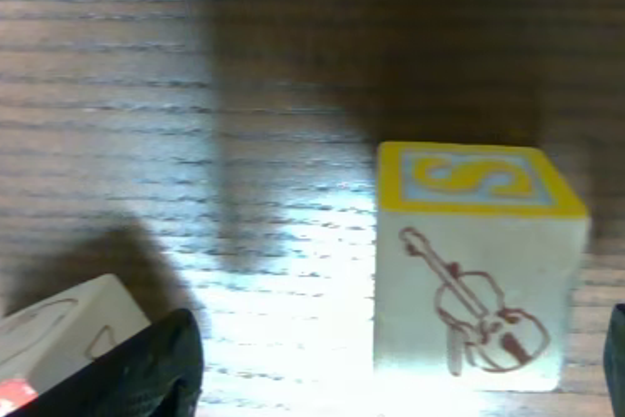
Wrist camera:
In the wrist camera image, what side-to-side and up-down translation aligns the tool tip with the block at (482, 219)? Answer in a sentence.
Answer: The lateral and vertical move bringing the gripper in line with the block at (482, 219) is 1.2 centimetres to the right and 3.3 centimetres up.
What is the Euclidean distance from the gripper fingertips to the violin drawing at (495, 336)? Answer in a sentence.
Answer: Distance from the claw tips to the violin drawing at (495, 336) is estimated at 2.3 centimetres.
Find the distance between the block at (482, 219) and the camera. Answer in a sentence.
Answer: The estimated depth of the block at (482, 219) from the camera is 7.4 centimetres.
